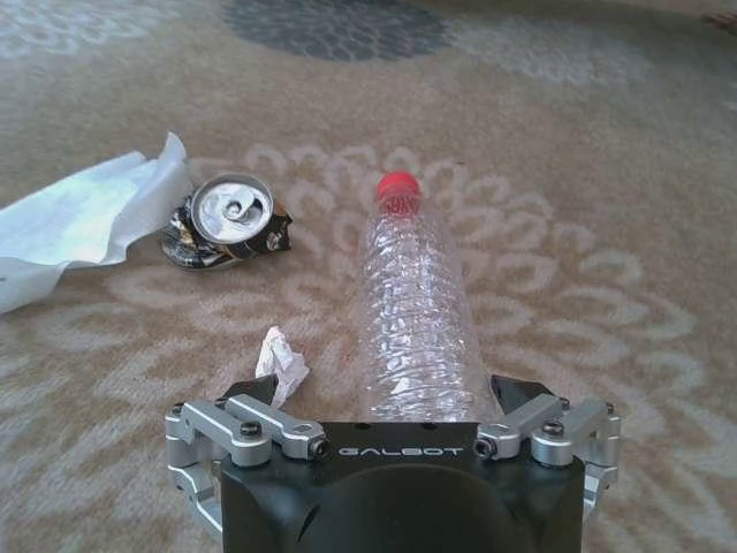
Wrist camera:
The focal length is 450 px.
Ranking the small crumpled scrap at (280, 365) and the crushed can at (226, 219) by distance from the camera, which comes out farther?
crushed can

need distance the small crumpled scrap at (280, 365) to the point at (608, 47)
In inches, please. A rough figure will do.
31

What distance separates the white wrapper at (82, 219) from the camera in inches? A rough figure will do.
13

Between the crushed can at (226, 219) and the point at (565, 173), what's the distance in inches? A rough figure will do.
13

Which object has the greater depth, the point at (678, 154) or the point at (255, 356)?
point at (678, 154)

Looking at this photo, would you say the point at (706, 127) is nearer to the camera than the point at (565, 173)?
No.

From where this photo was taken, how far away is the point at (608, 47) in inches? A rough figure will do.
29

